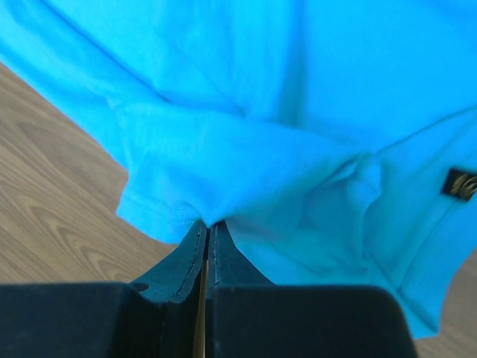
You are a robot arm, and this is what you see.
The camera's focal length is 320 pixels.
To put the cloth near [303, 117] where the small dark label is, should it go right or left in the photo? right
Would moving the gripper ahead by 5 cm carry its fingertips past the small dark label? yes
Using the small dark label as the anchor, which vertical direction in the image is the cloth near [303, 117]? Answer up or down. up
